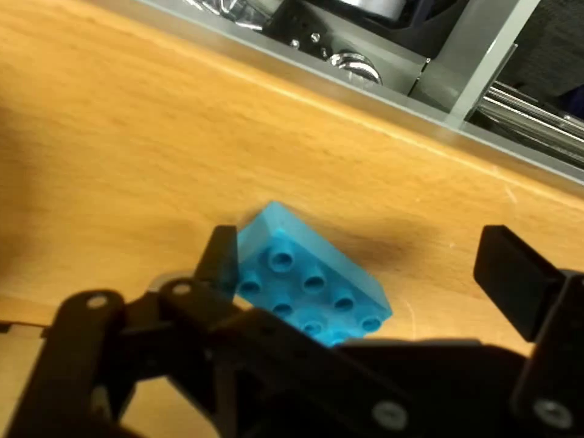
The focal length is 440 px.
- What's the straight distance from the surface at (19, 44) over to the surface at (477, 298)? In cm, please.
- 21.1 cm
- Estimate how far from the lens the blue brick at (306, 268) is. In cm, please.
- 16.5 cm
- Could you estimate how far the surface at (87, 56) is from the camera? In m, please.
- 0.132 m
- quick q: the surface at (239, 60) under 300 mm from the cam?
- yes
